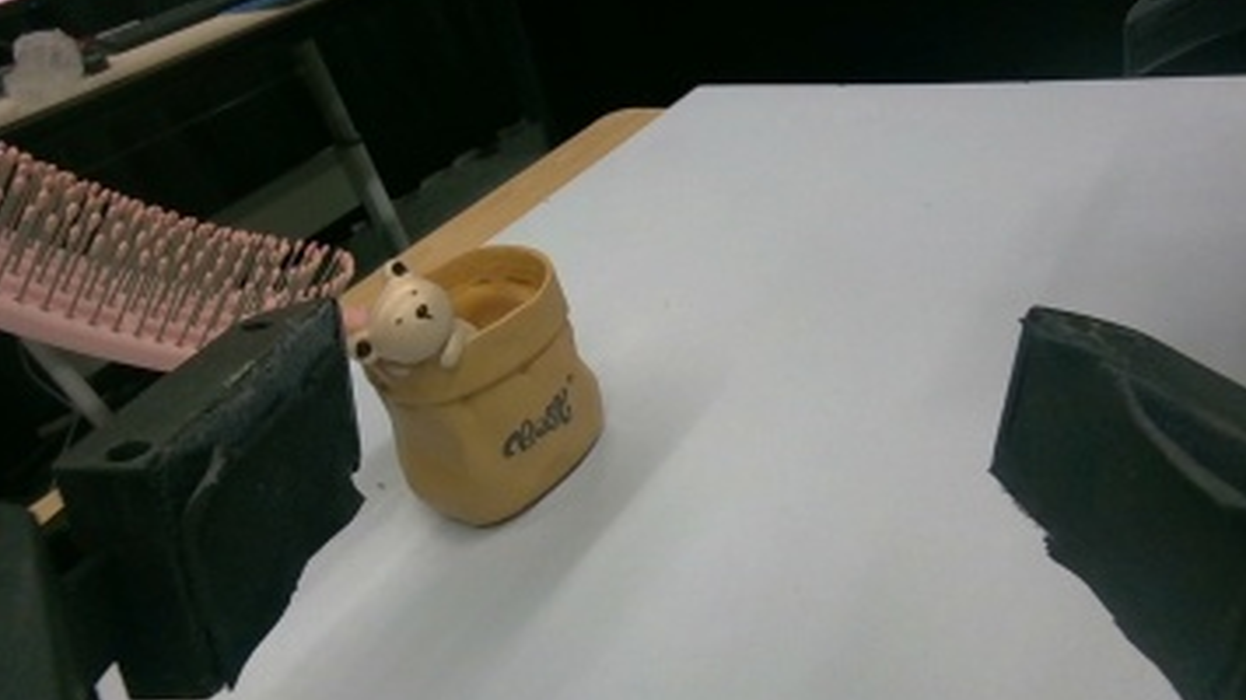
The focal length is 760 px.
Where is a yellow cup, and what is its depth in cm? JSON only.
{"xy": [495, 386], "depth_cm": 26.1}
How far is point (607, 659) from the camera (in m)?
0.233
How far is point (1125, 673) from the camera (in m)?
0.193
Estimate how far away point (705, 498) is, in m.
0.276
